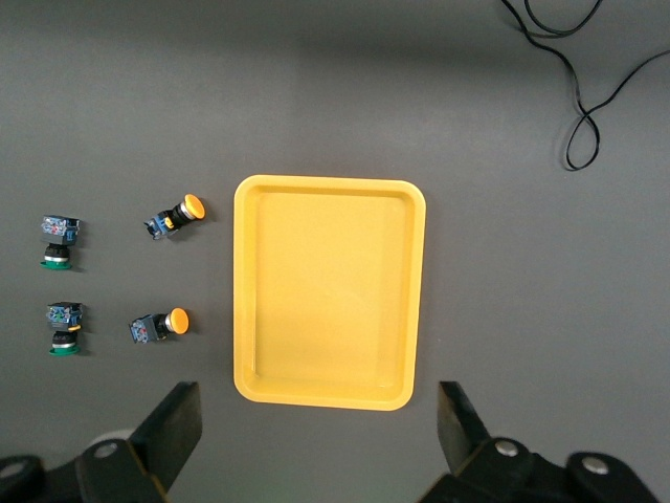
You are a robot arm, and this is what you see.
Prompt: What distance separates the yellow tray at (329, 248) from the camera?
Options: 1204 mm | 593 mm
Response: 593 mm

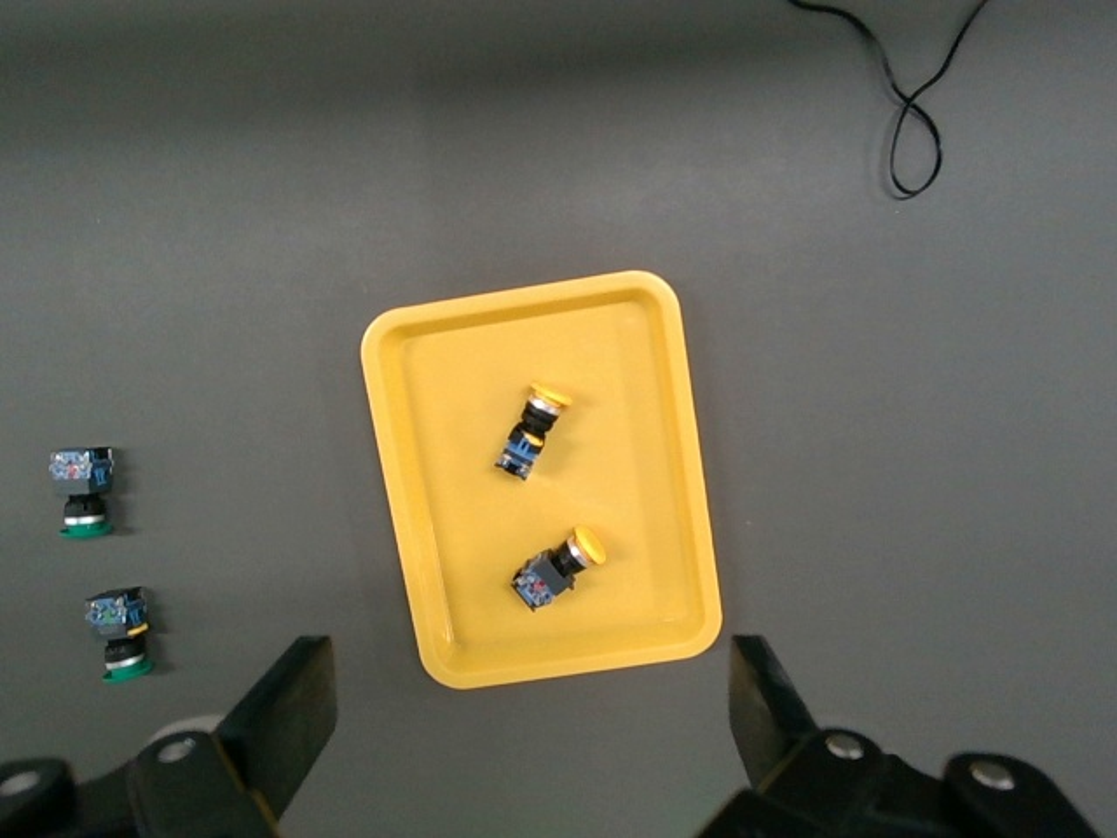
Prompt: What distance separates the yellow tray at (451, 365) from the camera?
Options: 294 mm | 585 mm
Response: 585 mm

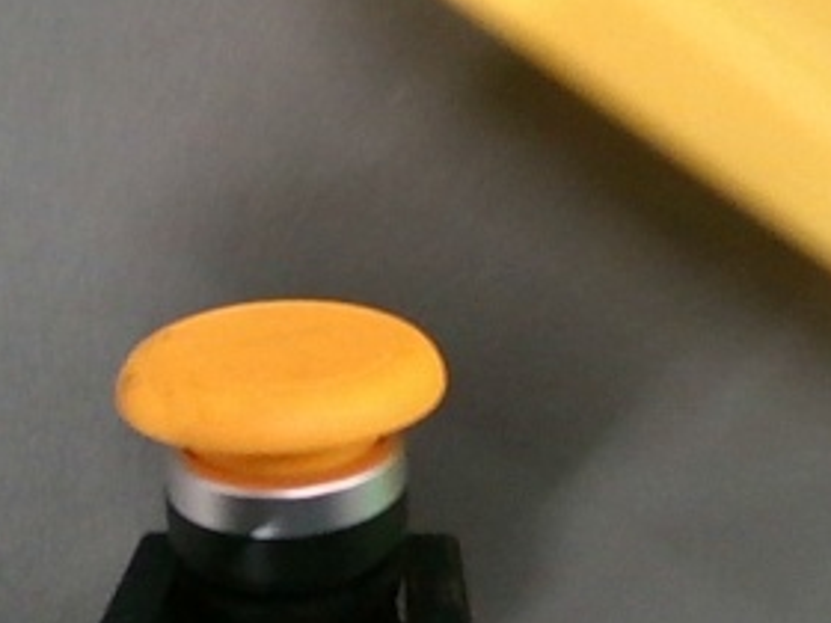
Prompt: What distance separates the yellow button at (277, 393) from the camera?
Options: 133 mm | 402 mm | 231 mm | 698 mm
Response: 133 mm

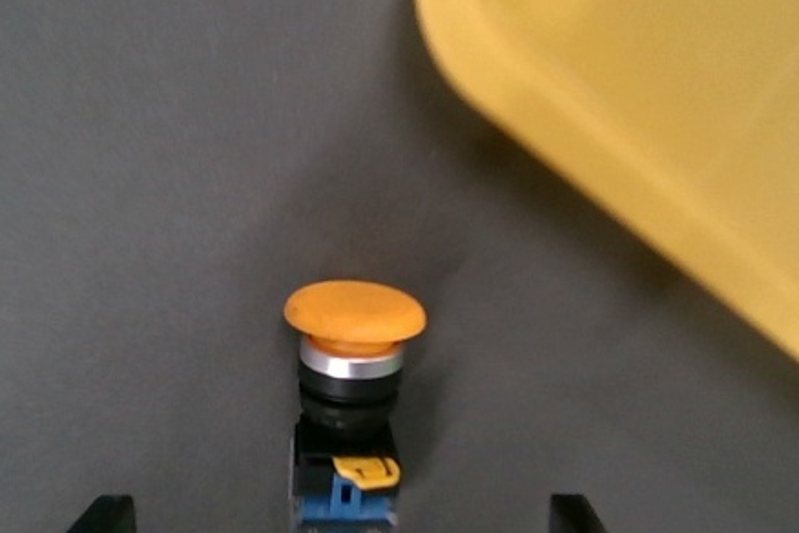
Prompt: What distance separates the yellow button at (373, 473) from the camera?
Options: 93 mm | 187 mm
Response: 187 mm

